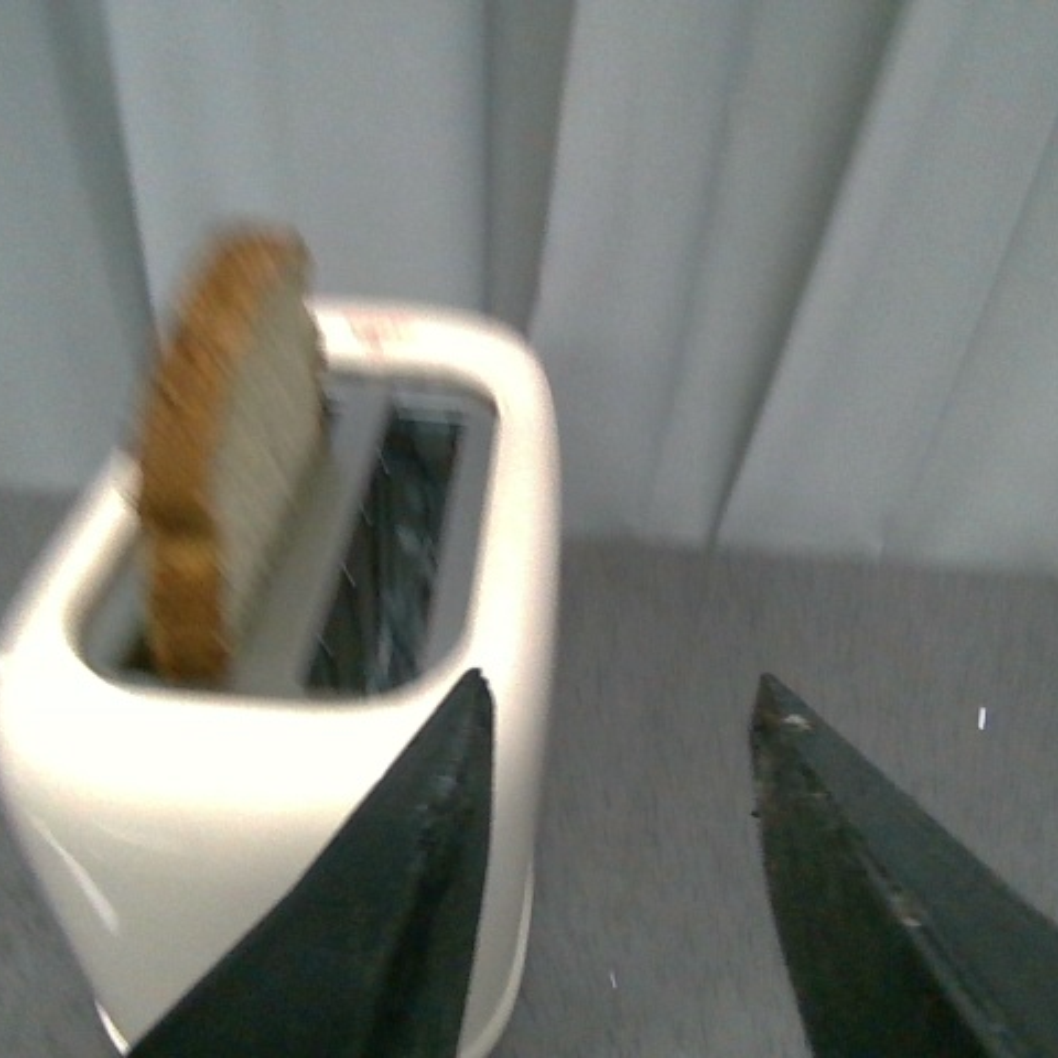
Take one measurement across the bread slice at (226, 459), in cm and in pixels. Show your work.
True size ≈ 10.0 cm
Opposite edges: (188, 683), (267, 229)
Size in the image = √((267 − 188)² + (683 − 229)²) = 461 px
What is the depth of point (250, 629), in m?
0.20
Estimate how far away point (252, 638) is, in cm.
19.5
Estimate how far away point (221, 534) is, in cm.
17.2
